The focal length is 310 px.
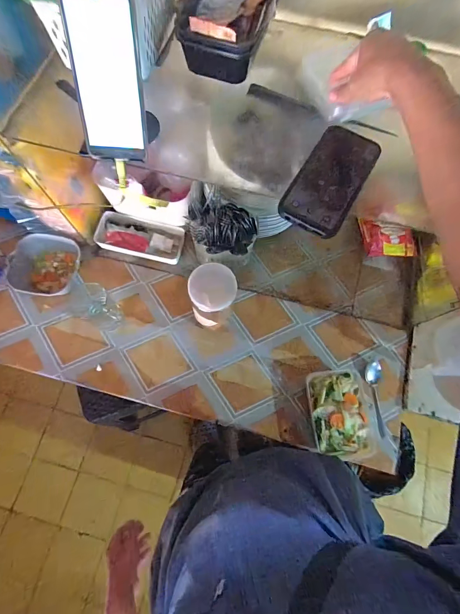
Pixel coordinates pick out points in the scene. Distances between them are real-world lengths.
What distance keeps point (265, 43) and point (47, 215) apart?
51.7cm

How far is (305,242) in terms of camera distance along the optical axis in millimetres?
784

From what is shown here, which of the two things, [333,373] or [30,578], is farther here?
[30,578]

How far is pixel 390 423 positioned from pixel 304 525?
0.468 meters

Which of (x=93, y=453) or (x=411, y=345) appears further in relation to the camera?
(x=93, y=453)

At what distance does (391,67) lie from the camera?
320mm

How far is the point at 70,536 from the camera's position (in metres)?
1.267

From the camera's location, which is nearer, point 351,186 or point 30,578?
point 351,186

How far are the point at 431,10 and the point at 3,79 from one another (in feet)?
2.299

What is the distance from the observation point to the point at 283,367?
71.4 cm

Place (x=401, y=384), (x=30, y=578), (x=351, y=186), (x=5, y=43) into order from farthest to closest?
1. (x=30, y=578)
2. (x=401, y=384)
3. (x=5, y=43)
4. (x=351, y=186)

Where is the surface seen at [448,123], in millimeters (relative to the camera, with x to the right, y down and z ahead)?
(199, -167, 286)

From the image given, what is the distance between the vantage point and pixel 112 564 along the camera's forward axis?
55.9 cm

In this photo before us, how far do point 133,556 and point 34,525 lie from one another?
42.22 inches

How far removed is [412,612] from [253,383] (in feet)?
1.732

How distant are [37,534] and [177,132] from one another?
159.3 centimetres

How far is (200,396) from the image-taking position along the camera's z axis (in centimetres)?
69.8

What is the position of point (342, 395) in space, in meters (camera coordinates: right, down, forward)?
(0.231, 0.182, 0.647)

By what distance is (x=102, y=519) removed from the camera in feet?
4.227

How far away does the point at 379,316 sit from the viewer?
0.758 metres

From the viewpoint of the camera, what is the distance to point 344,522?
1.135ft

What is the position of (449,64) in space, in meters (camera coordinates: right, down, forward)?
(0.343, -0.380, 0.492)

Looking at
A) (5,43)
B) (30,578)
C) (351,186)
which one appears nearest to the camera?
(351,186)
